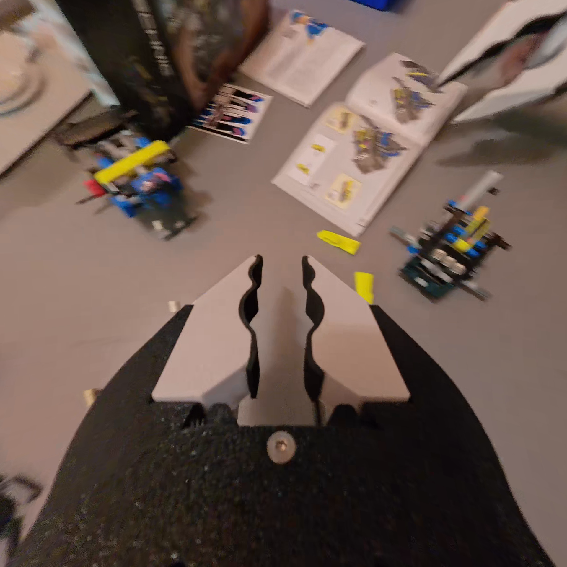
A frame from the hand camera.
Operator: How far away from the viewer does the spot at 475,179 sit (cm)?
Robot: 25.6
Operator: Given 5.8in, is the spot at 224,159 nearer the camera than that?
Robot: No.
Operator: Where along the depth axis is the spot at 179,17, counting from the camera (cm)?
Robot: 20.1
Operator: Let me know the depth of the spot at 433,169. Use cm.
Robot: 25.9
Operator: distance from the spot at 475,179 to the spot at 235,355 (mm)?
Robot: 317
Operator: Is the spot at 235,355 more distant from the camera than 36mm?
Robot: Yes.
